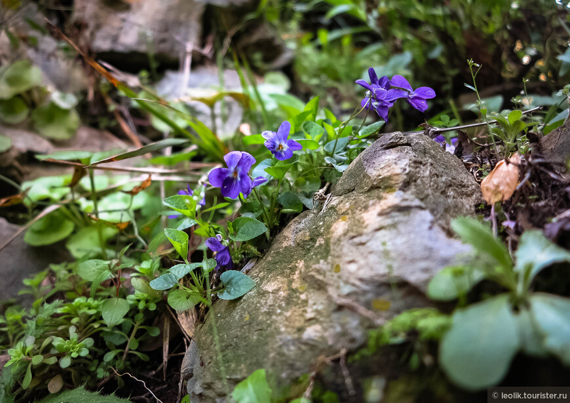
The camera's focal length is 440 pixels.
In camera coordinates, the point at (324, 345) has a depth of 13.8 cm.
The camera sees the green leaf at (145, 150) at a depth of 23.6 cm.
Of the cluster of purple flowers at (246, 161) and the thin green stem at (97, 213), the more distant from the viewpoint is the thin green stem.
Measured in 3D, the distance from the rosette of leaves at (71, 347) to the point at (405, 157) is 15.2 cm.
The point at (48, 231) has a depth from the camera of 26.9 cm.
Measured from the camera, the rosette of leaves at (71, 347) is 17.9 cm away.
